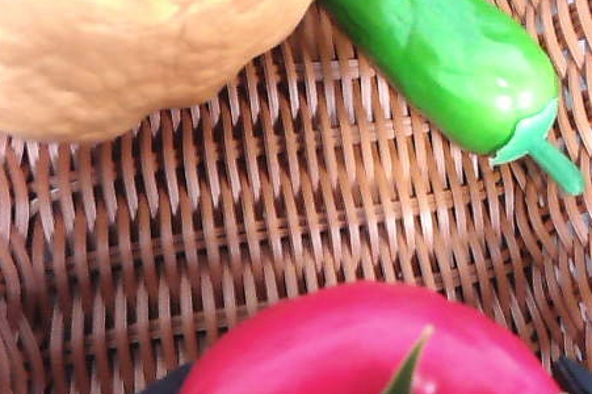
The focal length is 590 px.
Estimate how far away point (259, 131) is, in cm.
17.0
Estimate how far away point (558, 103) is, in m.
0.156
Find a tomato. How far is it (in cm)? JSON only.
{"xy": [285, 392], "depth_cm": 8.3}
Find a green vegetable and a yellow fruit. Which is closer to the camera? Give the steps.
Green vegetable: at (464, 62), depth ≈ 14.4 cm
Yellow fruit: at (93, 24), depth ≈ 11.6 cm
Compare the depths: 11.6 < 14.4
Closer: yellow fruit
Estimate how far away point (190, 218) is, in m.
0.161
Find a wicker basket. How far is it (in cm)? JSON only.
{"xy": [108, 259], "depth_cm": 15.5}
